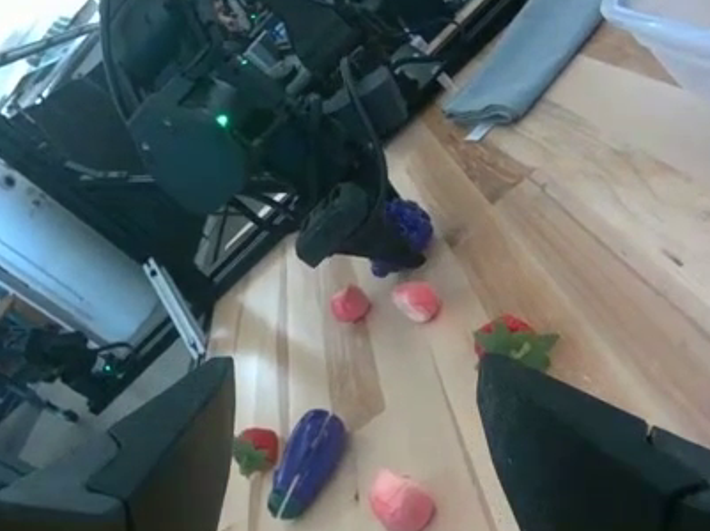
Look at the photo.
Judging by eye, the purple eggplant is 0.370 meters from the camera.
The depth of the strawberry at pixel (255, 443) is 0.431 meters.
The purple eggplant has a width of 0.034 meters.
The actual length of the purple eggplant is close to 0.072 meters.
